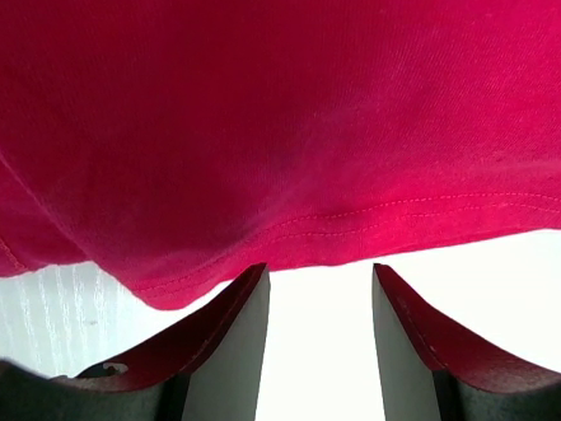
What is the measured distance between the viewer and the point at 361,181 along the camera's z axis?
14.6 centimetres

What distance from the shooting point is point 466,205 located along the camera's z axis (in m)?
0.161

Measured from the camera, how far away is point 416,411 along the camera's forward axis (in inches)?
3.02

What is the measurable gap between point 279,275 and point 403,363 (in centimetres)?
8.9

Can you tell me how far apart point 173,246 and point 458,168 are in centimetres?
8.5

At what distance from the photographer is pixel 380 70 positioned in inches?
4.43

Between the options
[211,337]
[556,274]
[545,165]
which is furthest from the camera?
[556,274]

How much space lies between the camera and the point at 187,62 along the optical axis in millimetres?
107

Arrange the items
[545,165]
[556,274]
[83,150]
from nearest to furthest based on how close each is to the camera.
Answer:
[83,150] < [545,165] < [556,274]

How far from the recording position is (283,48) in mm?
106

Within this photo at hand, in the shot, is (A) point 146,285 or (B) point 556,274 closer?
(A) point 146,285

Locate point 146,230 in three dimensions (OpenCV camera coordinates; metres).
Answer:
(-0.035, 0.005, 0.135)

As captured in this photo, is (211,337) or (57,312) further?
(57,312)

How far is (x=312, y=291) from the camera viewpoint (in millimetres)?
182

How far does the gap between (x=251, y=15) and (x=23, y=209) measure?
75 mm

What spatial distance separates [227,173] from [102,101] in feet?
0.109

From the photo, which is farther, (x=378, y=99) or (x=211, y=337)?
(x=378, y=99)

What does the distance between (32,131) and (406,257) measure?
124 mm

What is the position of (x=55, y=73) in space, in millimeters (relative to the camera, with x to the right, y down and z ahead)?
(-47, -29, 108)

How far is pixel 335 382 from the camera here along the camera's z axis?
21.4 centimetres

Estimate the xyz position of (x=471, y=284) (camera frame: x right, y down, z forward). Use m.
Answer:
(0.075, 0.029, 0.190)

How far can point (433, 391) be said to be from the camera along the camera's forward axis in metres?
0.065
